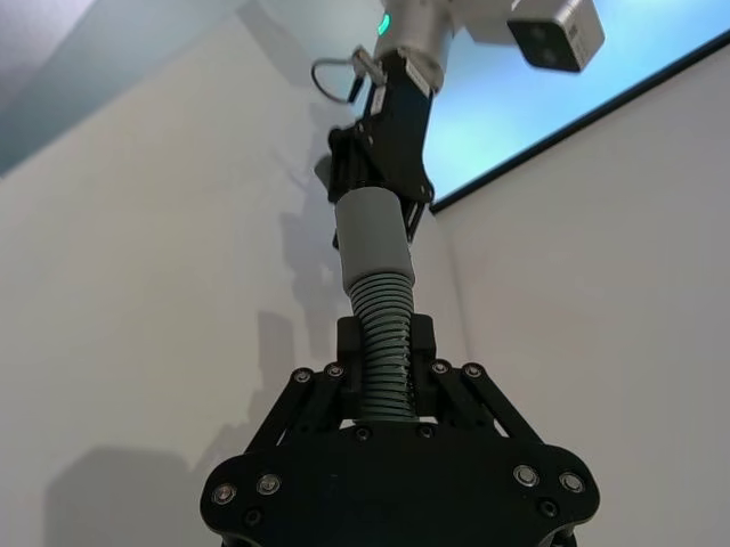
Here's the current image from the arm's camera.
Find the distance between the spot at [170, 335] and the camera. 274 mm
What's the camera's distance to the spot at [610, 136]? 674 mm
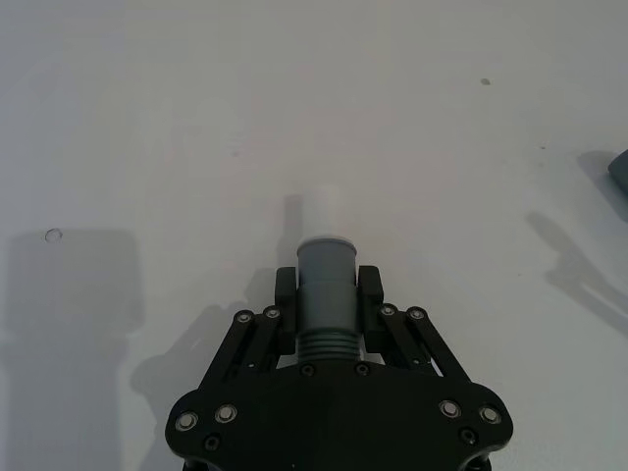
Find the distance between the spot at [473, 101] and the camera. 204 mm
What's the camera's distance to the spot at [253, 396]? 101 mm
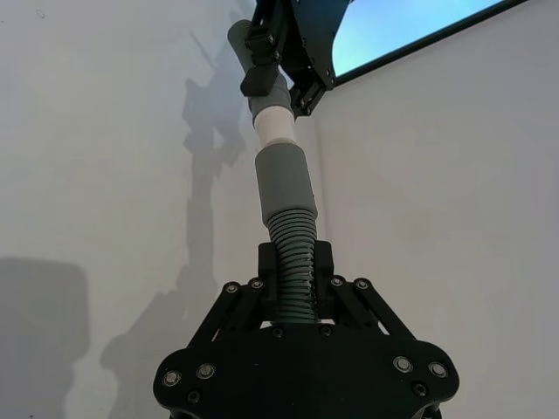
Find the distance between the spot at [522, 37] and the camera. 598 mm
What's the camera's distance to the spot at [386, 277]? 539 mm
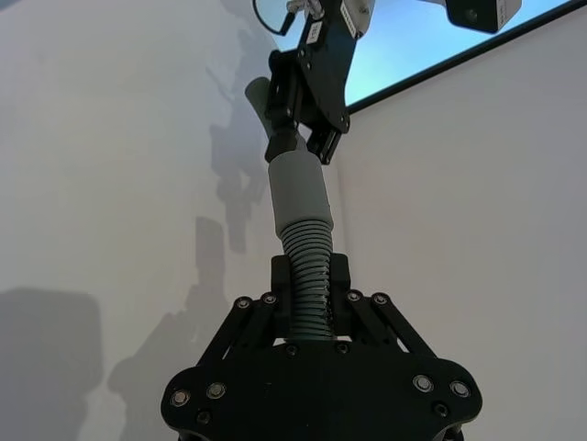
Find the distance between the spot at [389, 44] and the camera. 769 mm
What's the camera's distance to the spot at [419, 117]? 693 mm
